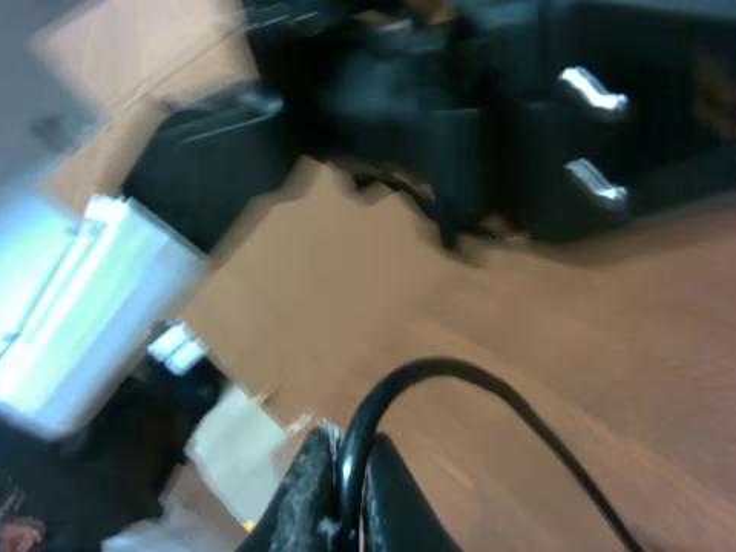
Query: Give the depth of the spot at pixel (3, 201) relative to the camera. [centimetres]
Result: Approximately 334.5 centimeters.
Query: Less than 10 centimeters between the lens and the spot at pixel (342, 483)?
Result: Yes.
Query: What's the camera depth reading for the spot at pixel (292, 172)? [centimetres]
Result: Approximately 20.2 centimeters.
